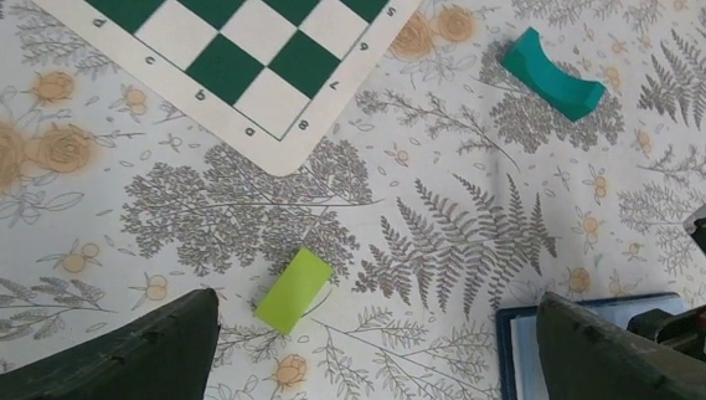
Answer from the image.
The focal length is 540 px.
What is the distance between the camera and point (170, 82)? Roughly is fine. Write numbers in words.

Thirty-four centimetres.

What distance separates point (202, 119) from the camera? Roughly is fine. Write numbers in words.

Thirty-four centimetres.

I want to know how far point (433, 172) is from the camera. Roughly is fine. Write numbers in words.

Thirty-eight centimetres.

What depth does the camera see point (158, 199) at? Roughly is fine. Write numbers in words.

Thirty-three centimetres.

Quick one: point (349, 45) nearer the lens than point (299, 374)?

No.

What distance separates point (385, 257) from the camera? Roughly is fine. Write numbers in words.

Thirty-five centimetres.

